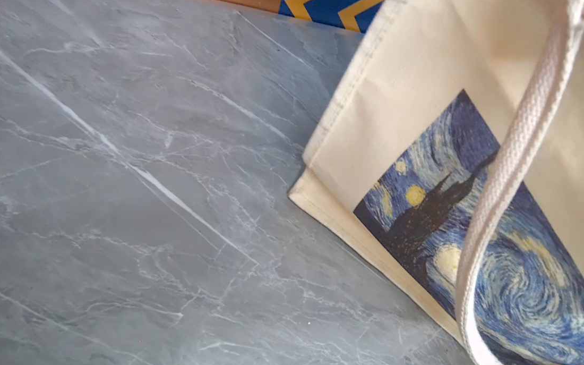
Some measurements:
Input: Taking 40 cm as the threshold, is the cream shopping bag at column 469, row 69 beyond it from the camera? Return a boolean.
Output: False
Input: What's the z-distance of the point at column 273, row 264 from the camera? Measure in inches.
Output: Around 12.6 in.
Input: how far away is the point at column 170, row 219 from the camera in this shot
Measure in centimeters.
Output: Close to 32.0 cm.
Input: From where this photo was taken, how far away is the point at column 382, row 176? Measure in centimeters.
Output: Roughly 25.1 cm from the viewpoint.
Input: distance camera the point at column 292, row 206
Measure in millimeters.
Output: 356 mm, roughly.
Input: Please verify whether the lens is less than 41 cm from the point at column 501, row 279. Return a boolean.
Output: True
